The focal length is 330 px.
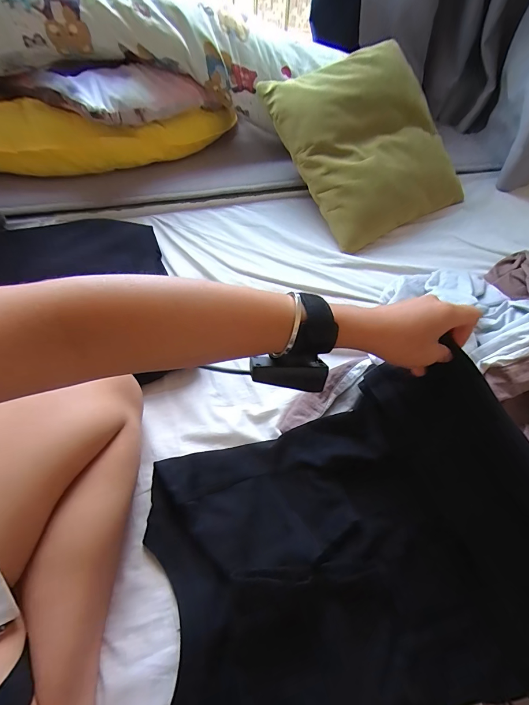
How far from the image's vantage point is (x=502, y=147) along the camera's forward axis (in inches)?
36.79

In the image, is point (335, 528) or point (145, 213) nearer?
point (335, 528)

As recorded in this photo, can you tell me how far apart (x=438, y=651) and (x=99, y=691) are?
13.52 inches

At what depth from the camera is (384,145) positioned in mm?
740

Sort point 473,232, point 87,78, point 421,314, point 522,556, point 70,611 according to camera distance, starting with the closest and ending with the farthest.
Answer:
1. point 421,314
2. point 70,611
3. point 522,556
4. point 87,78
5. point 473,232

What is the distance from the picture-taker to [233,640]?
0.34 metres

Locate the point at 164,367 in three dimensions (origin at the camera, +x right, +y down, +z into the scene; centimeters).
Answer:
(-7.1, 1.1, 23.6)

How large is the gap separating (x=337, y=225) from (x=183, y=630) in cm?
72.3

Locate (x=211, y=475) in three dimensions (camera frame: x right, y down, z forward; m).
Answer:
(-0.070, 0.162, 0.434)

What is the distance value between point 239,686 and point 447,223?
3.063 feet

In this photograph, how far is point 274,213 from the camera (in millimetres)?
792

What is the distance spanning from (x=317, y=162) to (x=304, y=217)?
11.5cm

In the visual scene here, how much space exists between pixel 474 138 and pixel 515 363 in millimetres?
937

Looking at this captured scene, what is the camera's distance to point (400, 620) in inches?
14.06

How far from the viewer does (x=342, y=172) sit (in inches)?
27.60

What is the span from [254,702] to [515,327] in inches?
22.53

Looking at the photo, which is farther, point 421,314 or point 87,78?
point 87,78

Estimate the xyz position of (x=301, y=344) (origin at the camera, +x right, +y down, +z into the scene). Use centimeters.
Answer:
(2.8, -0.6, 25.4)

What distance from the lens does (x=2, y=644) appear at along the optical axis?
0.30m

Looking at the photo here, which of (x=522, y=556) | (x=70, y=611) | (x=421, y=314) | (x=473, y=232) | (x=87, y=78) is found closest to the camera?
(x=421, y=314)

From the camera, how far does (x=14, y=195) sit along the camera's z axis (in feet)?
2.39

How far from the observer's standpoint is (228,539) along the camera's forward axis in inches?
15.48

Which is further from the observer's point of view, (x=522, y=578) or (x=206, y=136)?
(x=206, y=136)
